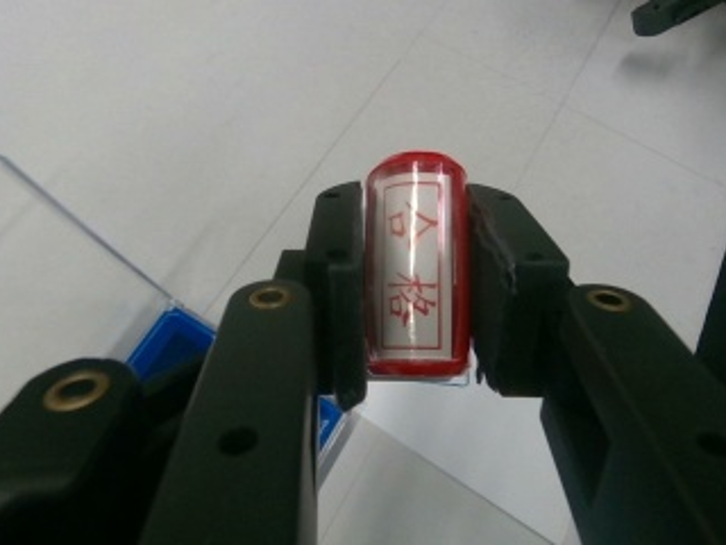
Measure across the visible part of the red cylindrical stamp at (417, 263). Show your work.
Physical span ≈ 4.7 cm
Endpoints: (417, 153), (417, 375)
Apparent span = 375 − 153 = 222 px
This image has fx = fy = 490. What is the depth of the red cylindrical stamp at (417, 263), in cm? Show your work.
Distance = focal length × physical span ÷ apparent span = 490 × 4.7 ÷ 222 = 10.4 cm
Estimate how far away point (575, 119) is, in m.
0.28
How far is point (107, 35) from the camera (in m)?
0.27
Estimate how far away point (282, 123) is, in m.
0.26
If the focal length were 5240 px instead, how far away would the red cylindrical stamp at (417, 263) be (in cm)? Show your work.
Distance = focal length × physical span ÷ apparent span = 5240 × 4.7 ÷ 222 = 110.9 cm
